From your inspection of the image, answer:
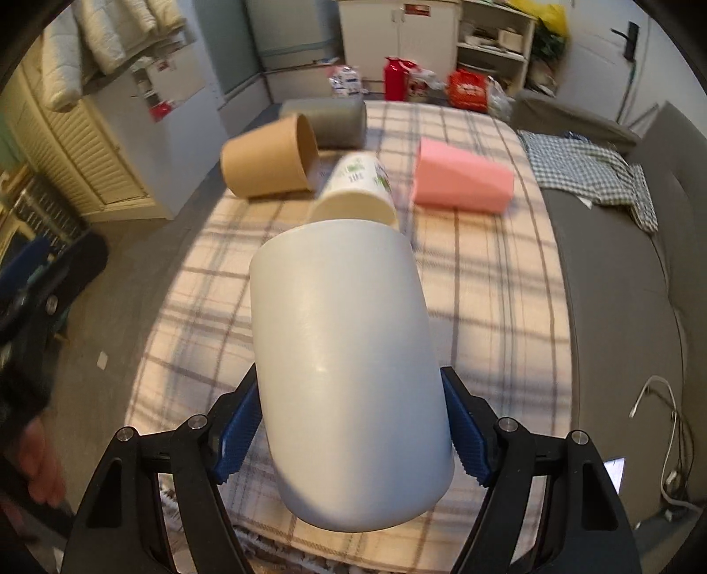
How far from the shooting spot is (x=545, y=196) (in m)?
0.542

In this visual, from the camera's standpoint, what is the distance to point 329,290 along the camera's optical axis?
0.084m

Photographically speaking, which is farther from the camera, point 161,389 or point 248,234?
point 248,234

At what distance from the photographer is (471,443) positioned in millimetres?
69

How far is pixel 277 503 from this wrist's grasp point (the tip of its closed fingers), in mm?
133

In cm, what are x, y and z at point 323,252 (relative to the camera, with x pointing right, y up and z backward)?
(-1.0, 1.4, -8.7)

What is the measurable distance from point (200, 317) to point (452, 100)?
1800 mm

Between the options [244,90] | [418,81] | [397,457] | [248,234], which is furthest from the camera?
[244,90]

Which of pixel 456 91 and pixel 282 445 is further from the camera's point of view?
pixel 456 91

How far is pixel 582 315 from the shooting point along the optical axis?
0.398 m

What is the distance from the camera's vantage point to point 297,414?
0.075 metres

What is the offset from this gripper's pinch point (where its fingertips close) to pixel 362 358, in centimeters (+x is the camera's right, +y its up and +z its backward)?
(0.2, 1.8, 5.1)

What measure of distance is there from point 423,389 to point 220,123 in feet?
5.539

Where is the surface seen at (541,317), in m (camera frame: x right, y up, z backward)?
(0.167, -0.019, -0.200)

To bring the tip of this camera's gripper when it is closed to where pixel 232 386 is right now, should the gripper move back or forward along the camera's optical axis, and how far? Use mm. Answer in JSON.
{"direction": "forward", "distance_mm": 70}

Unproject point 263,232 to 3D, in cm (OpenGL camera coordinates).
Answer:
(-9.5, 6.7, -26.9)

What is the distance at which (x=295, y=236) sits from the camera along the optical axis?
0.296ft

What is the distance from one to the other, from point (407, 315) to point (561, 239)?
0.617m

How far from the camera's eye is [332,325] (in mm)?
81

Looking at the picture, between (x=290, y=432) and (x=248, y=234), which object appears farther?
(x=248, y=234)

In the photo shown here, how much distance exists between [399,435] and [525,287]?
20.9cm

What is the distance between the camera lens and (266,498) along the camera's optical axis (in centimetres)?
15.6

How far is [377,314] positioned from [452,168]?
19.7 cm

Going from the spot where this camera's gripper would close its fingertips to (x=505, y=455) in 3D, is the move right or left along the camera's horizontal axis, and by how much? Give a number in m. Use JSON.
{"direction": "right", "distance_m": 0.041}

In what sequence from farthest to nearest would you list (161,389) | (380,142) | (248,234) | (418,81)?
(418,81) → (380,142) → (248,234) → (161,389)

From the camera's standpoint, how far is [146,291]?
35.55 inches

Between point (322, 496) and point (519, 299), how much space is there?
22.1cm
